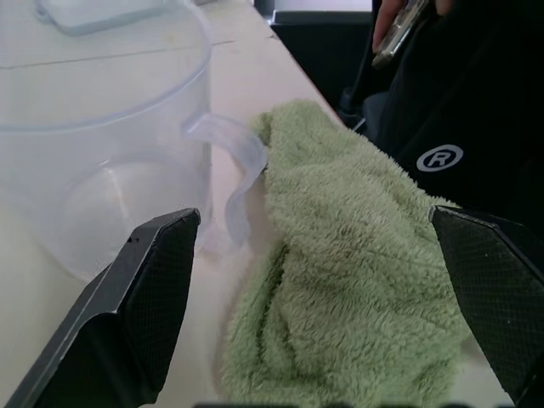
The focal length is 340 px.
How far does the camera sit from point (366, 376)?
0.388ft

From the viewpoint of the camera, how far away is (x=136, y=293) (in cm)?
6.0

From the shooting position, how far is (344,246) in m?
0.138

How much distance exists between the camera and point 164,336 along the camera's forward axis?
7.0 centimetres

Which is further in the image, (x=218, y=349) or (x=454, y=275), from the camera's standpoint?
(x=218, y=349)

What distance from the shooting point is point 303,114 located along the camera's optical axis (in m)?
0.200

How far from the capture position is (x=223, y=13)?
1.155 feet

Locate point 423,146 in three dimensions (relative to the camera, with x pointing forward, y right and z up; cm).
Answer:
(39.0, 18.0, 6.6)

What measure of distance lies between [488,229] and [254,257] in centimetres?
12.7

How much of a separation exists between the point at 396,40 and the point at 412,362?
33.9 centimetres

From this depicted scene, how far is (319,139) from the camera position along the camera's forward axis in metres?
0.192

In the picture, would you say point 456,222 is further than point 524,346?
Yes

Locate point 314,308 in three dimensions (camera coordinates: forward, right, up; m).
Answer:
(0.137, 0.018, -0.043)

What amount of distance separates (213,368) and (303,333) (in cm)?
4.8

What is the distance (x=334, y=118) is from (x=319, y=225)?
0.131 m

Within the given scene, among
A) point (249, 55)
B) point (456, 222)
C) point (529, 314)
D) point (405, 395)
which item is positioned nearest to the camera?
point (529, 314)

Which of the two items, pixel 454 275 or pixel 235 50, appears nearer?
pixel 454 275

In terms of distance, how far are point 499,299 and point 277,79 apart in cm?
25.6

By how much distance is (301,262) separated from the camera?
14.4 cm

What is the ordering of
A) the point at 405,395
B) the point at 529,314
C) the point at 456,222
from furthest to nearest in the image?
the point at 405,395
the point at 456,222
the point at 529,314

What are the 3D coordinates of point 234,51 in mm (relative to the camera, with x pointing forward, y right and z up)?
(310, -32, 141)

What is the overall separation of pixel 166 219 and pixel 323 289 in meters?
0.081

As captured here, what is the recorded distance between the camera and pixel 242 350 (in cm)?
14.4
